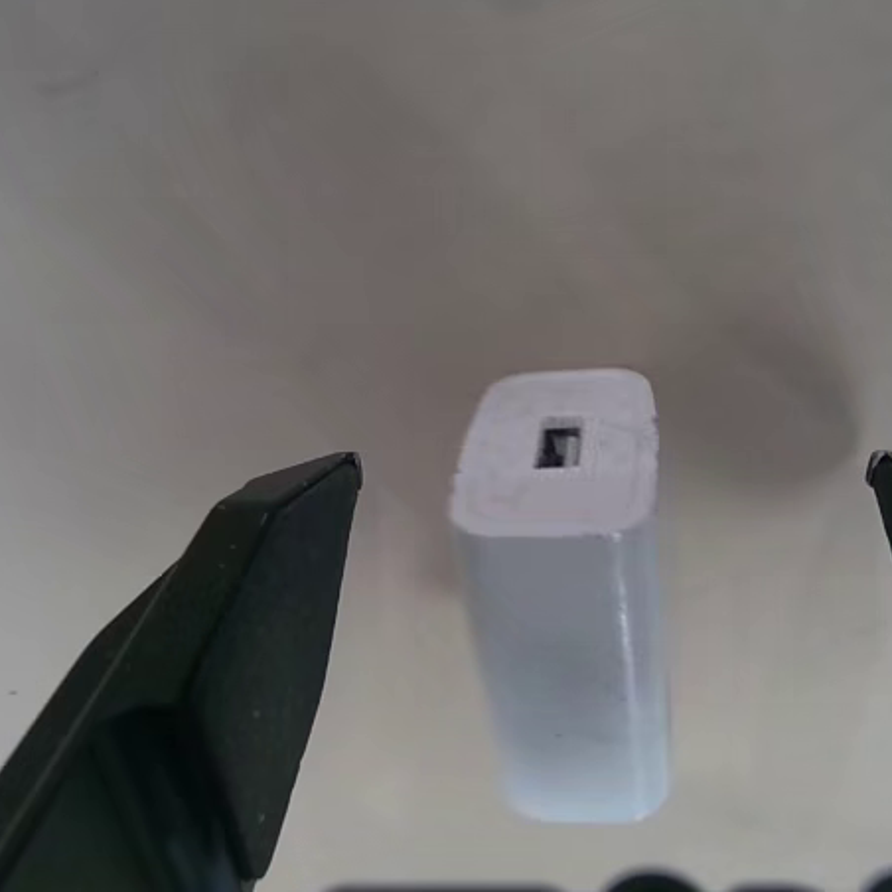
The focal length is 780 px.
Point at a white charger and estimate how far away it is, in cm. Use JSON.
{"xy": [551, 512], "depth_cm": 8.2}
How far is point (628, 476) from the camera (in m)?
0.085
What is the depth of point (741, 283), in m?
0.097
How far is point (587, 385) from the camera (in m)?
0.096
